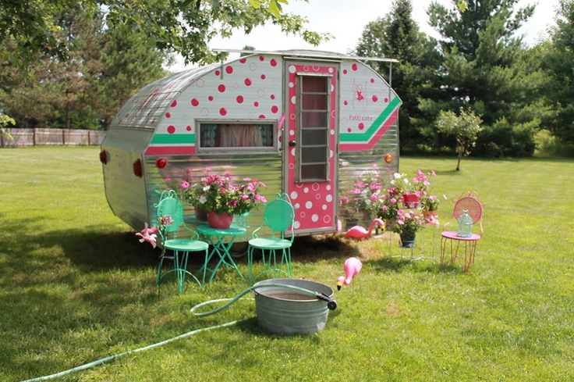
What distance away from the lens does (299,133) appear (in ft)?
23.0

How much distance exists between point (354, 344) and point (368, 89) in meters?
3.99

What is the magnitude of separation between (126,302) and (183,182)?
1.61m

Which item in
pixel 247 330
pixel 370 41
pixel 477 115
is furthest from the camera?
pixel 370 41

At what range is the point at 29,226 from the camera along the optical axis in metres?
9.21

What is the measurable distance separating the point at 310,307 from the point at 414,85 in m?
29.0

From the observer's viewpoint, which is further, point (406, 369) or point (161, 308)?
point (161, 308)

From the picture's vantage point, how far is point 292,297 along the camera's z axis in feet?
15.9

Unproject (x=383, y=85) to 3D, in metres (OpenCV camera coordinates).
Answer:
(1.29, -1.41, 7.57)

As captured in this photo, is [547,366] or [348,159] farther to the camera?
[348,159]

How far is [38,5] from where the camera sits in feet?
23.9

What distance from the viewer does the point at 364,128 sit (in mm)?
7477

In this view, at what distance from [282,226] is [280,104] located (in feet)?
5.14

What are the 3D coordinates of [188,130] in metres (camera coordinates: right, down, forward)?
(-1.12, -0.68, 6.39)

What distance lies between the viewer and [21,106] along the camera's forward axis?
29.1 metres

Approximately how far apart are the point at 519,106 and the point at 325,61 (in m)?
25.8

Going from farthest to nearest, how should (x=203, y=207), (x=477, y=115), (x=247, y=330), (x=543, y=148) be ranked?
(x=543, y=148) → (x=477, y=115) → (x=203, y=207) → (x=247, y=330)

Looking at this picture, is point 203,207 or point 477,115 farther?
point 477,115

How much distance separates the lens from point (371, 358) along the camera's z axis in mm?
4180

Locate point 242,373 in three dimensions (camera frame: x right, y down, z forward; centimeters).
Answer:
(-31, 125, 389)

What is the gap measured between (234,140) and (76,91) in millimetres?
28869

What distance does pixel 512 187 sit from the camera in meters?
16.6

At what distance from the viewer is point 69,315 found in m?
4.93
